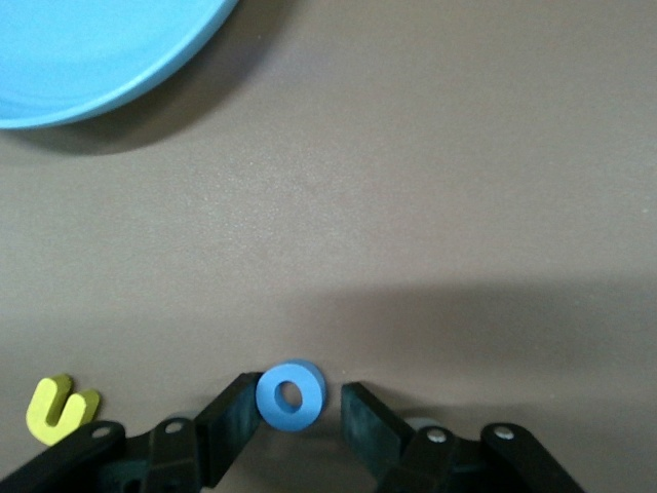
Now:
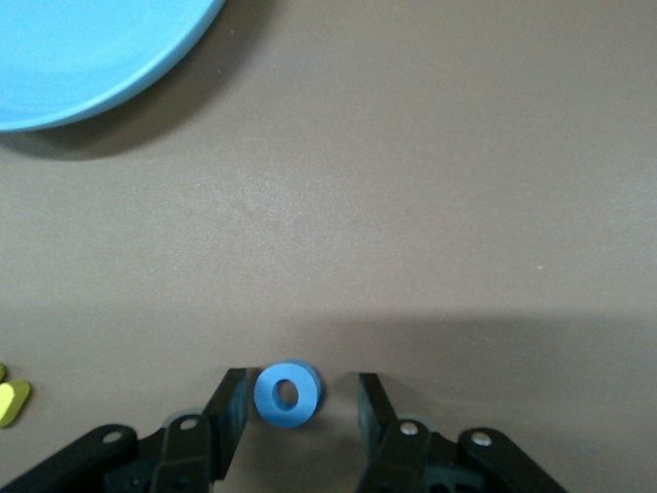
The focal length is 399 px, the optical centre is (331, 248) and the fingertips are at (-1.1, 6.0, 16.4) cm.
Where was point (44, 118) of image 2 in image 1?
[64, 113]
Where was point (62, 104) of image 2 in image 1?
[84, 96]
